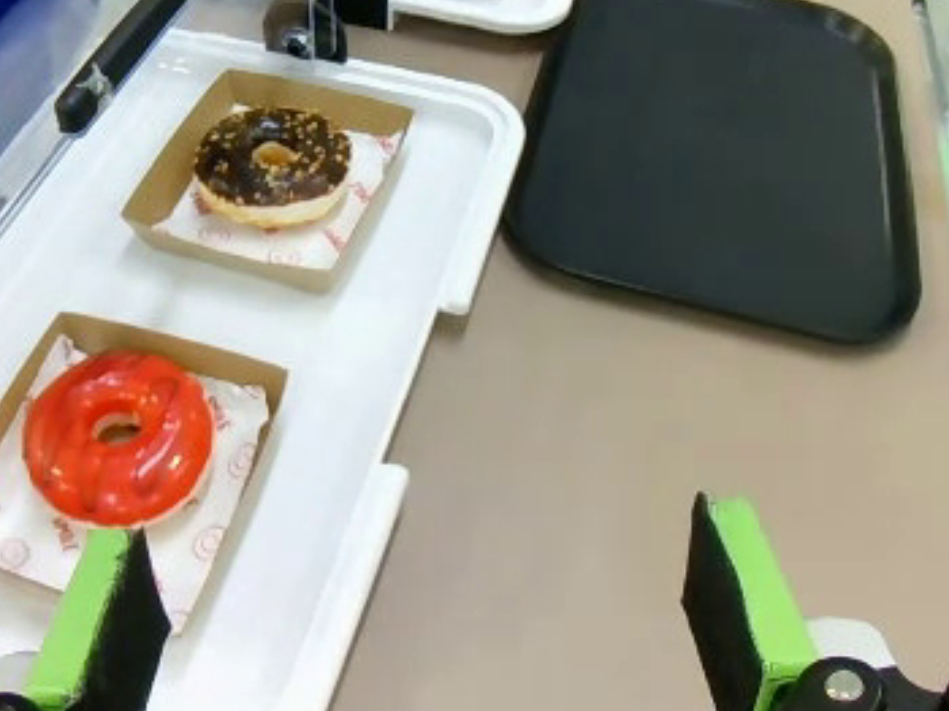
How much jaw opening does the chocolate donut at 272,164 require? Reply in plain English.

The breadth of the chocolate donut at 272,164 is about 9.0 centimetres.

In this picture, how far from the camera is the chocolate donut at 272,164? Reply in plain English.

In this image, the depth of the chocolate donut at 272,164 is roughly 58.1 centimetres.

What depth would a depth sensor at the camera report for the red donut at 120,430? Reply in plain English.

In camera coordinates, the red donut at 120,430 has a depth of 45.9 centimetres.

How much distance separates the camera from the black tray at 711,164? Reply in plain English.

From where the picture was taken, the black tray at 711,164 is about 61.4 centimetres away.

